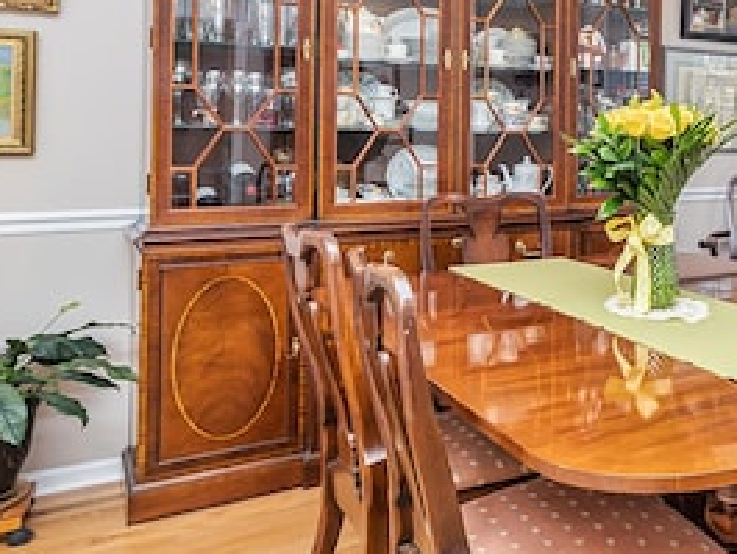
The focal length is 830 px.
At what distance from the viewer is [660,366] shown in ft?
5.49

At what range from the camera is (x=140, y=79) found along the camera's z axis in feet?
9.94

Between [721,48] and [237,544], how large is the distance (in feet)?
11.0

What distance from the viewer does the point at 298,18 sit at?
9.45 feet

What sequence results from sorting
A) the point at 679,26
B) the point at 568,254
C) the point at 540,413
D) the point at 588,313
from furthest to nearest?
the point at 679,26 > the point at 568,254 > the point at 588,313 > the point at 540,413

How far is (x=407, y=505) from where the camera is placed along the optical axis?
1635 mm

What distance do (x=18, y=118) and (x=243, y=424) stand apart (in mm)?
1268

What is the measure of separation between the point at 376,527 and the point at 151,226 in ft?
4.58

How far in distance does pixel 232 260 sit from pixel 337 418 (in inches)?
40.6

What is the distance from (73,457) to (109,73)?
4.42 ft

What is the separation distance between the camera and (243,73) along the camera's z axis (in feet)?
9.48

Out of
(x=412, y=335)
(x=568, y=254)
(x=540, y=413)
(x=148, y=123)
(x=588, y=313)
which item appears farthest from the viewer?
(x=568, y=254)

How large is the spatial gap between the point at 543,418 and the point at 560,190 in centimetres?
216

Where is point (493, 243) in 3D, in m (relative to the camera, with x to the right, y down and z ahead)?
(0.48, -0.13, 3.09)

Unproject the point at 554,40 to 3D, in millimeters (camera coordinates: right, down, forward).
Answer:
(781, -989, 3318)

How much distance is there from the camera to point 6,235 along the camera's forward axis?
2.95 m

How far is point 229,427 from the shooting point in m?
2.96

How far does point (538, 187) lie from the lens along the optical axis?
3.42 m

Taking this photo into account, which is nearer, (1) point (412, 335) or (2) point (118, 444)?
(1) point (412, 335)

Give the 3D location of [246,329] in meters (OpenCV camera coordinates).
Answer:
(-0.40, 0.16, 2.92)

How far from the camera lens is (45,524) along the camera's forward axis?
2.90 meters

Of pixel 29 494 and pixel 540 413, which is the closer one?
pixel 540 413

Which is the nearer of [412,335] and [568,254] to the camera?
[412,335]
